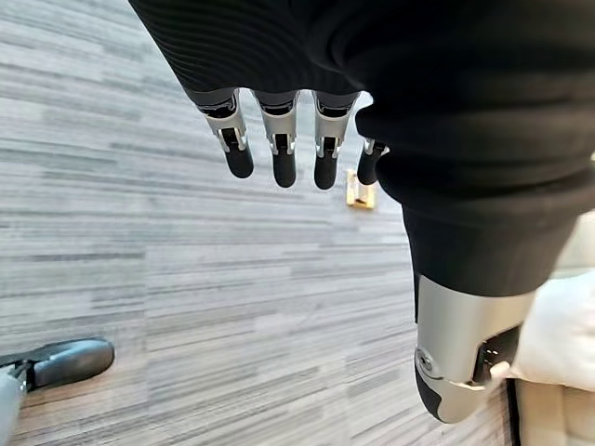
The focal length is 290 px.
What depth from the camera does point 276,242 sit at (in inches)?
27.62

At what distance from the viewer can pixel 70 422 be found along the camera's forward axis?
1.548ft

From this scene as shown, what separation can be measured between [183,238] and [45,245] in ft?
0.70

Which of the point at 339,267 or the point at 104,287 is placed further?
the point at 339,267

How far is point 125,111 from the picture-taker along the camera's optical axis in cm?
56.6

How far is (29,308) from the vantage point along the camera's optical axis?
461 mm

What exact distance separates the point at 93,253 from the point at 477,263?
0.61m

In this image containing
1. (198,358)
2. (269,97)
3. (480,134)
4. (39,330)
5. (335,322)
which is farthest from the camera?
(335,322)

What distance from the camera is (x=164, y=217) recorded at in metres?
0.57

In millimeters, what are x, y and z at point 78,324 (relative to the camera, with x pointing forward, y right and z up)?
(491, -381, -147)

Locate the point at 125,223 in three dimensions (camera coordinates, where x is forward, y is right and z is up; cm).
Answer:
(54.1, -33.1, 2.7)

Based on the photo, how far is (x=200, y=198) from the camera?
24.16 inches

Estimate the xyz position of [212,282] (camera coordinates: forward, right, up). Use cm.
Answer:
(61.0, -19.3, -9.5)

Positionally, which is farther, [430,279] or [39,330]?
[39,330]

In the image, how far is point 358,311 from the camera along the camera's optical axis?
831 mm

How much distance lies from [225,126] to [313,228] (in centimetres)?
62.9

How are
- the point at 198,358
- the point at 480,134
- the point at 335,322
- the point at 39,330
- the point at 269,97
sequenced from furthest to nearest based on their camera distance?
the point at 335,322 > the point at 198,358 > the point at 39,330 > the point at 269,97 > the point at 480,134

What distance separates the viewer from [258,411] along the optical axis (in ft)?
2.10

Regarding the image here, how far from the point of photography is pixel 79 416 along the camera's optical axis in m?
0.48

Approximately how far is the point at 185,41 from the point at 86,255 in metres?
0.57

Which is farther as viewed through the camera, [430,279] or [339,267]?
[339,267]

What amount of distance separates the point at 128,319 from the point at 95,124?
363mm

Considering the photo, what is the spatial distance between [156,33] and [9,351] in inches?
23.93
